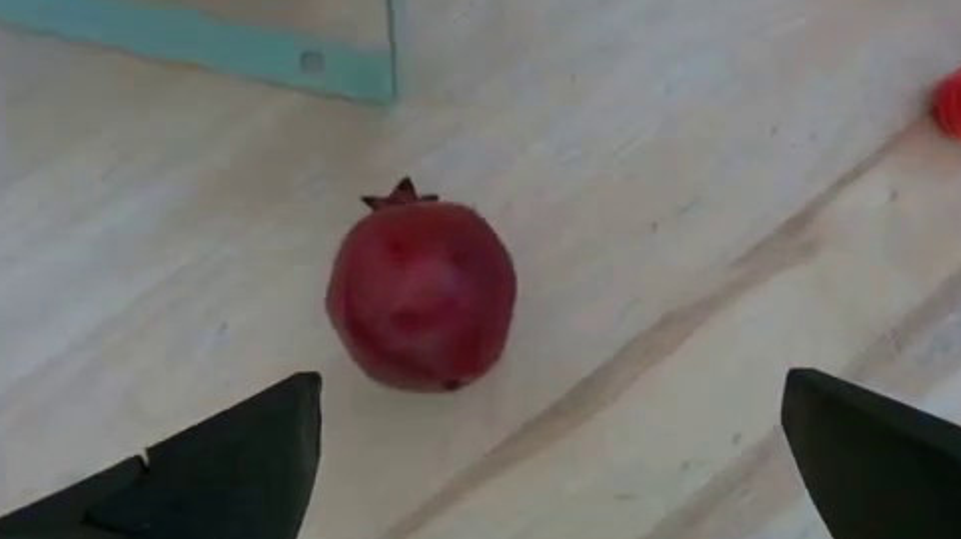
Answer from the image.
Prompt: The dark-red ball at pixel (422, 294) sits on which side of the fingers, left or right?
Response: left

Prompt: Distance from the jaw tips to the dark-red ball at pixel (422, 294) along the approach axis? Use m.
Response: 0.044 m

